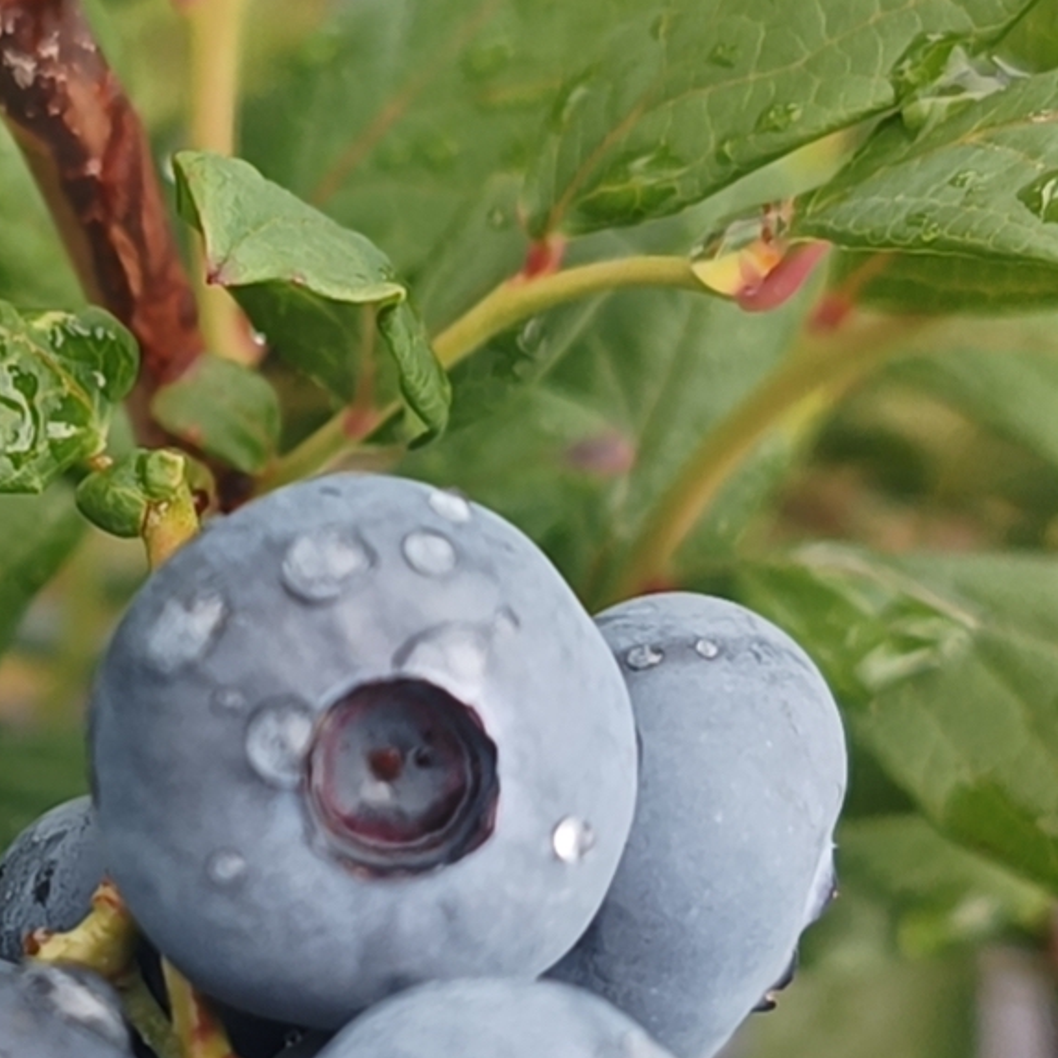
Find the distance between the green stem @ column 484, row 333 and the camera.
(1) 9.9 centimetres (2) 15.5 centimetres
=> 1
